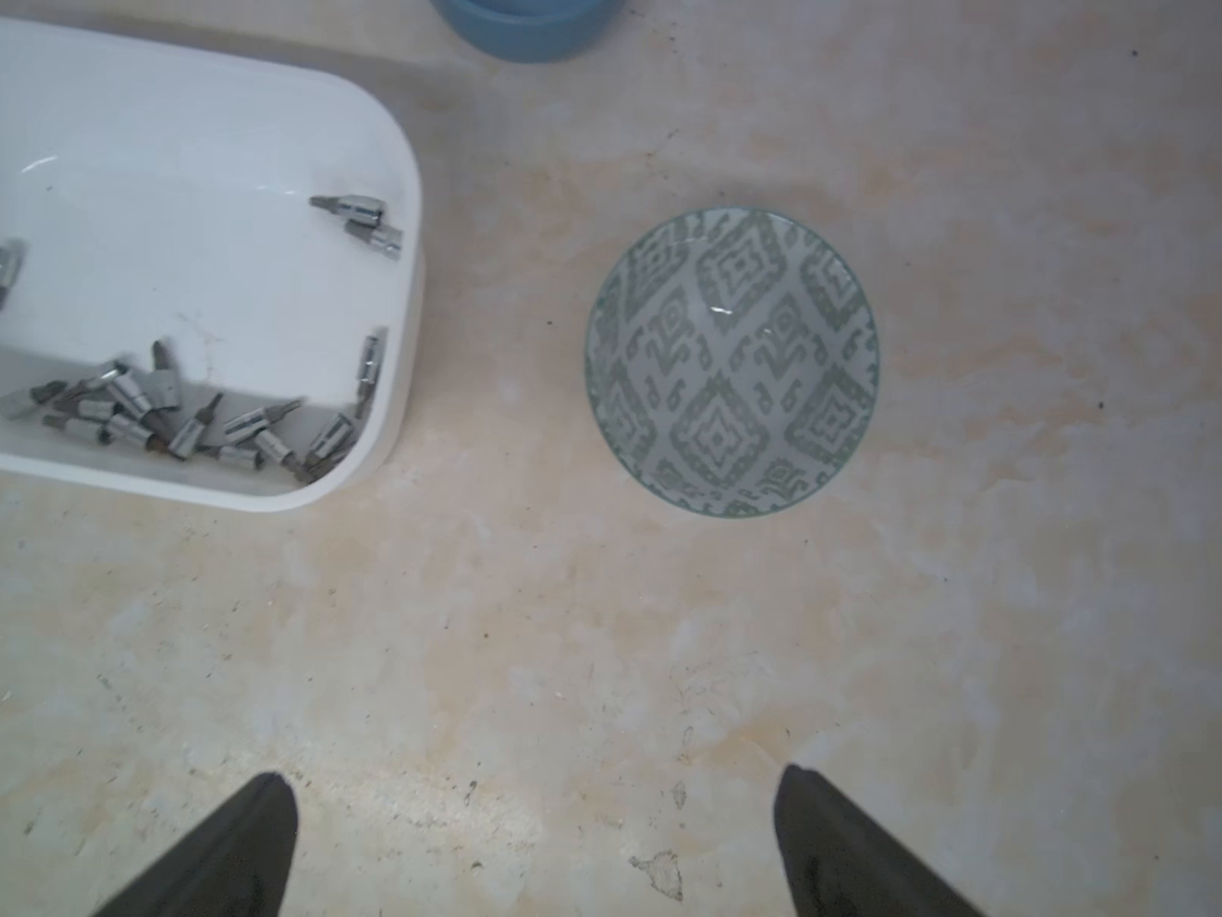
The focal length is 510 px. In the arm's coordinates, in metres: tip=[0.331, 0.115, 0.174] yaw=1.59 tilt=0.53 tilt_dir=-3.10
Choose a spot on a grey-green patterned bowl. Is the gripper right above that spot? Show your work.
Grey-green patterned bowl: at (734, 358)
Spot straight below the gripper: (543, 616)
Error right in the image ~ 0.092 m
Error up in the image ~ 0.119 m
Image right, in the arm's axes = (cos(yaw), sin(yaw)) = (cos(1.59), sin(1.59)) = (-0.019, 1.000)
Image up, in the arm's axes = (-sin(yaw), cos(yaw)) = (-1.000, -0.019)
Move = error right * image right + error up * image up = 0.092 * (-0.019, 1.000) + 0.119 * (-1.000, -0.019) = (-0.121, 0.090) m
Goal = tip + move = (0.331, 0.115) + (-0.121, 0.090) = (0.210, 0.205) m
Length of the move = sqrt((-0.121)**2 + 0.090**2) = 0.151 m
Lined up (within 0.02 m)? 0.151 >= 0.02, so no
